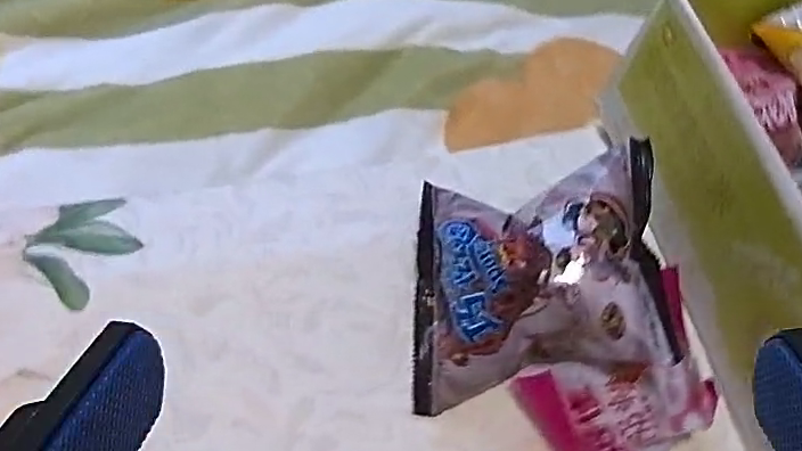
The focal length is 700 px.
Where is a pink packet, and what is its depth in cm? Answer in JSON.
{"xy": [769, 90], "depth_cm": 39.3}
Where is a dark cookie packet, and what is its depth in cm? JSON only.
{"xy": [554, 280], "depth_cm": 27.4}
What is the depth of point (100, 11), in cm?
58.9
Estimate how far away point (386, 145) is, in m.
0.587
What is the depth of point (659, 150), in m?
0.380
